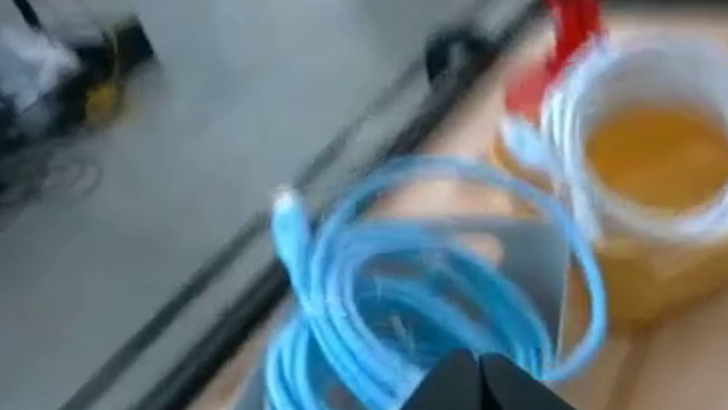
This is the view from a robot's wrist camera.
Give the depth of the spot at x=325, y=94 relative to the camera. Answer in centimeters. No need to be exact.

Maybe 279 centimeters.

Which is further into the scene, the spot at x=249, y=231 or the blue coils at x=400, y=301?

The spot at x=249, y=231, I'd say.

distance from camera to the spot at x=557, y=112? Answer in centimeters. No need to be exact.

Estimated at 39 centimeters.

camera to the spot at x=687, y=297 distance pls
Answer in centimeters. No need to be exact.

The camera is 37 centimeters from the spot at x=687, y=297.

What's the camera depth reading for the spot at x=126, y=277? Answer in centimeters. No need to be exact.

I'd estimate 213 centimeters.

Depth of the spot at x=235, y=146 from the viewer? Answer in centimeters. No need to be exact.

263 centimeters or so.

